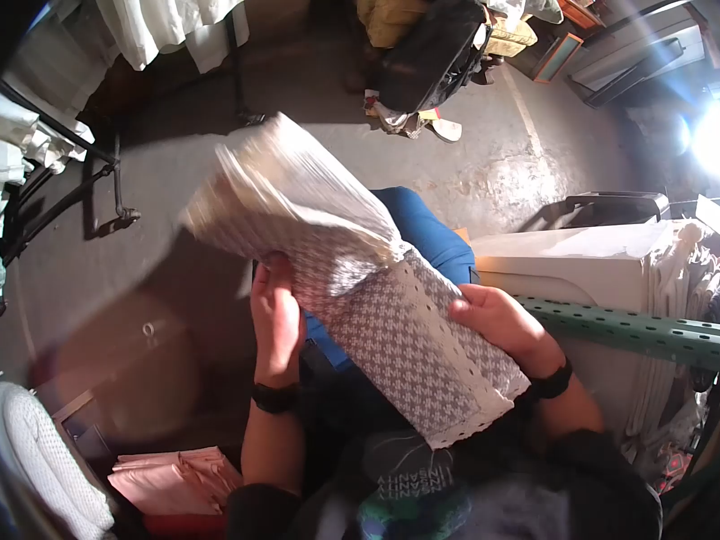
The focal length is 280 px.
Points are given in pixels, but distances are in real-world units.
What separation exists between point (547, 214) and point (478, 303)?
175.3 centimetres

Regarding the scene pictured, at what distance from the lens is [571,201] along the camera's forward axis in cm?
151.5

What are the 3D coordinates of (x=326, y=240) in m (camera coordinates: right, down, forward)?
(-0.035, -0.030, 0.284)

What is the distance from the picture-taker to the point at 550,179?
1594 millimetres

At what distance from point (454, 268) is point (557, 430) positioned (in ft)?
1.038

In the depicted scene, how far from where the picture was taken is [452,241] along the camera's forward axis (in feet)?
1.555

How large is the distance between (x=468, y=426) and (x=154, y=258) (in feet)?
4.516

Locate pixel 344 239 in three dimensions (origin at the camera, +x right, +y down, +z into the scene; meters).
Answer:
(-0.016, -0.032, 0.290)

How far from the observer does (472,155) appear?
1358 mm

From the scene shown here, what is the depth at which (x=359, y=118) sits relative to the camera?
1.185m

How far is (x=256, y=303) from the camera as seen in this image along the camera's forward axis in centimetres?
31.1

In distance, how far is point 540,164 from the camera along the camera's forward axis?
5.120 ft

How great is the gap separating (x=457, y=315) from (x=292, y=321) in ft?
0.631

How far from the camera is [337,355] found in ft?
1.326

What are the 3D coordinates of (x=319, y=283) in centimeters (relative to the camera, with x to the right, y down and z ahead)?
(-4.8, 1.6, 32.7)

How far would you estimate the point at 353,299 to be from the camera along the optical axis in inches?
14.48
